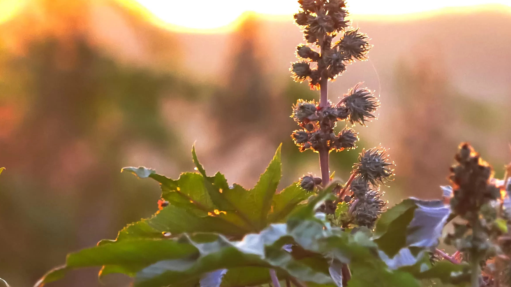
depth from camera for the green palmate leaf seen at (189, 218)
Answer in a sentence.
The green palmate leaf seen at (189, 218) has a depth from the camera of 4.2 ft.

